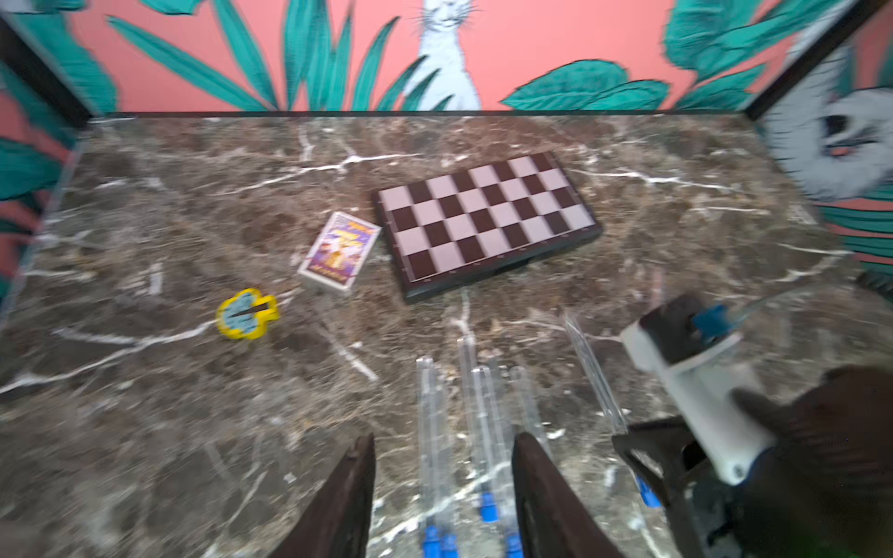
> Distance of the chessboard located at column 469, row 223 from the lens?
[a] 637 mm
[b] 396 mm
b
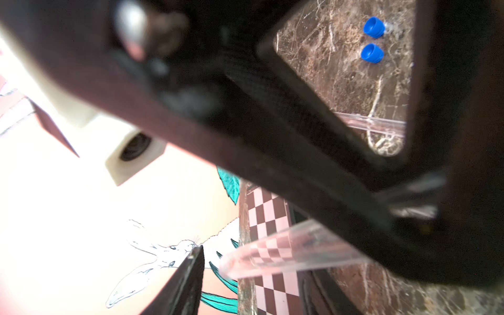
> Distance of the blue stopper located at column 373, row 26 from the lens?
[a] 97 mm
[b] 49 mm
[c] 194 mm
c
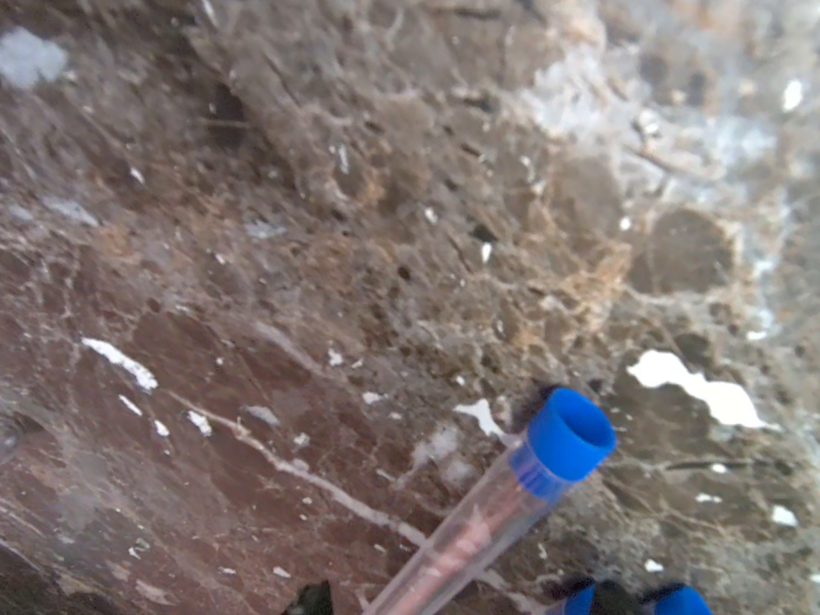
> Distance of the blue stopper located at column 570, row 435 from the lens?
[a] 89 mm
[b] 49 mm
a
